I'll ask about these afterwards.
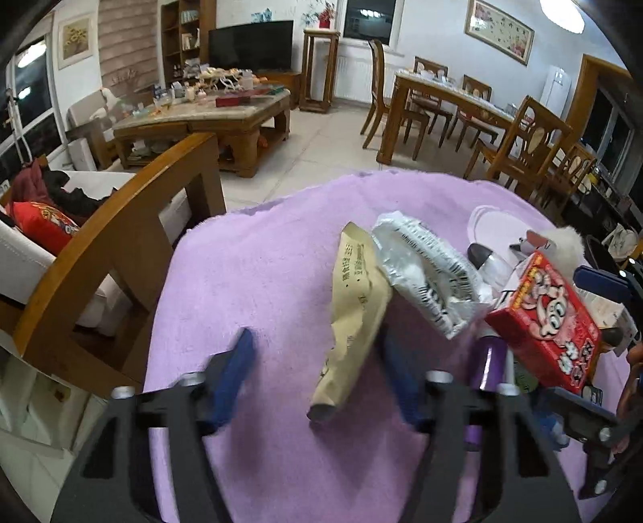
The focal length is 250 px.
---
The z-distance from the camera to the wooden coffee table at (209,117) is 1174 millimetres.
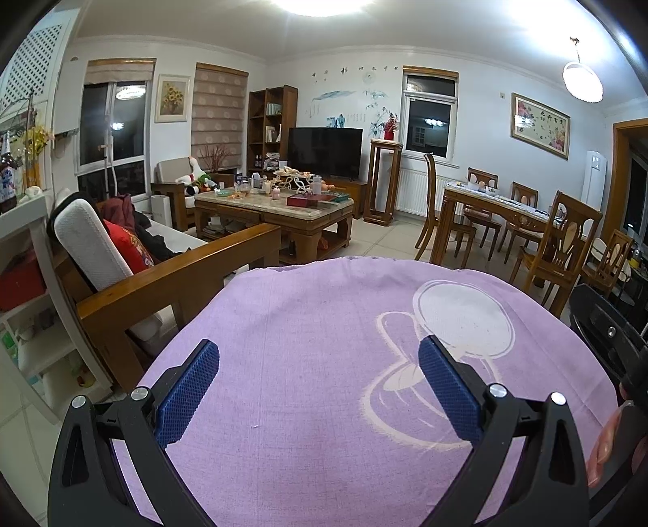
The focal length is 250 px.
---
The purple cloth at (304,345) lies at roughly 248 millimetres from the camera.
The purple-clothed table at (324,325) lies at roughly 280 millimetres from the camera.
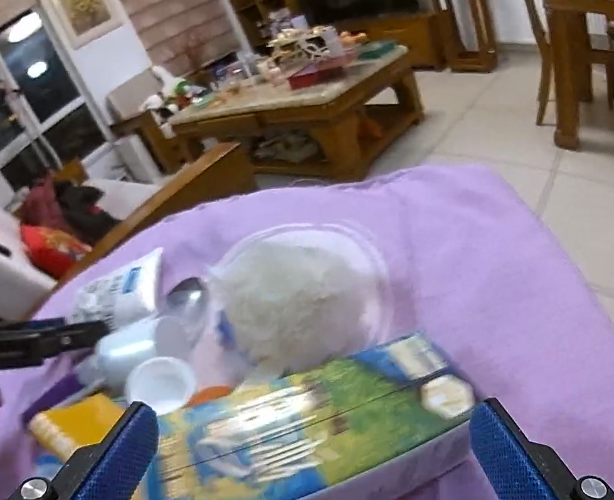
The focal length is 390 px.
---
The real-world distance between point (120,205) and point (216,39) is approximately 2864 millimetres.
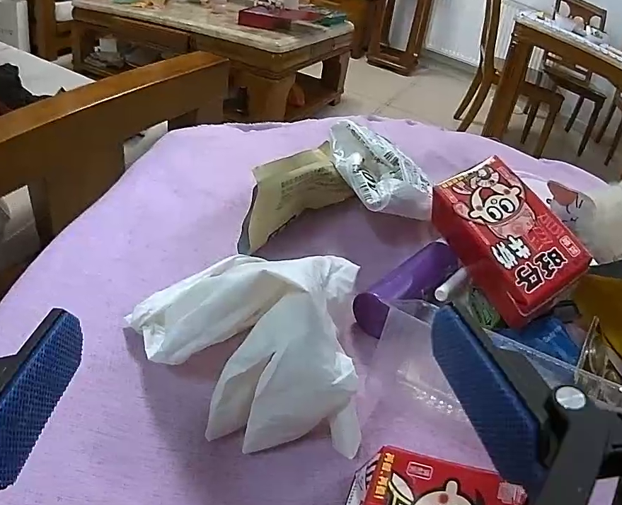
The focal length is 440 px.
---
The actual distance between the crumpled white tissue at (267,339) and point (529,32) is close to 1902 millimetres.
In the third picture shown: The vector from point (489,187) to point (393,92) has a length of 2209 millimetres.
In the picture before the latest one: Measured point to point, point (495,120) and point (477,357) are 2092 millimetres apart.
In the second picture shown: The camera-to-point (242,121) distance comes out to 3575 millimetres.
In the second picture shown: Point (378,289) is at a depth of 355 millimetres.
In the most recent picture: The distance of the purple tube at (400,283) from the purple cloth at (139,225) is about 152 millimetres.
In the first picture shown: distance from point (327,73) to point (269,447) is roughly 3209 millimetres
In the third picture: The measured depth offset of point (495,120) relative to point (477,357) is 1703 millimetres.
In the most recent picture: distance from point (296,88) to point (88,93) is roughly 1358 millimetres
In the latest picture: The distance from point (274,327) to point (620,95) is 3420 millimetres.
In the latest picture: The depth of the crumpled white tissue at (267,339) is 156 millimetres.
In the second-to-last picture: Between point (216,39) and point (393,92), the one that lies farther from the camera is point (216,39).
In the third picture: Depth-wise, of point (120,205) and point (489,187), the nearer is point (489,187).
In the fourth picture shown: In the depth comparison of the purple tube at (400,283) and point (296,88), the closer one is the purple tube at (400,283).
